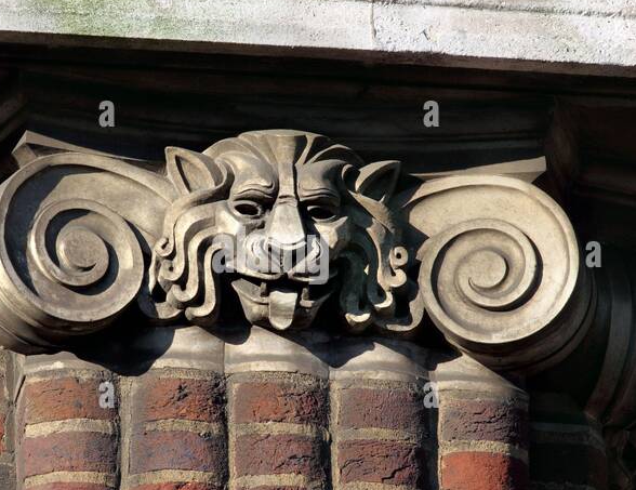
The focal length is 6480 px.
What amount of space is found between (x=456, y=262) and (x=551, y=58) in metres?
0.38

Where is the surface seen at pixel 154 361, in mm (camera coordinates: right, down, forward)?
(-268, 191, 10575)

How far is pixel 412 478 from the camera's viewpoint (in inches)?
412

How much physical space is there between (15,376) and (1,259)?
14.0 inches

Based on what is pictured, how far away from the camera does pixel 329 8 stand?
10.5m

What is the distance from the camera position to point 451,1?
10.6m

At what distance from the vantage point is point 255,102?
10.9 metres

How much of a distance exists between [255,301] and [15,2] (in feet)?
2.06

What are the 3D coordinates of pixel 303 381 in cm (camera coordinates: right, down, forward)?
(-2, 22, 1052)

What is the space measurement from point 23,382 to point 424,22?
0.90 m

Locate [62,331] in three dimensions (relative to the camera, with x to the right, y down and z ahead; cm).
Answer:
(-42, 14, 1056)

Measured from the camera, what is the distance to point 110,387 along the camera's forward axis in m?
10.6

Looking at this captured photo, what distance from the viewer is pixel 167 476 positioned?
1035 centimetres

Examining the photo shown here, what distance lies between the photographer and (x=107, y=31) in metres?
10.5

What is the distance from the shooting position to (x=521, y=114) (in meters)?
11.0

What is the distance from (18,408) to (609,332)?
1.01 metres

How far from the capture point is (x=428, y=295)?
10.6 metres

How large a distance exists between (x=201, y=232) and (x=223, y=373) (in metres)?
0.24
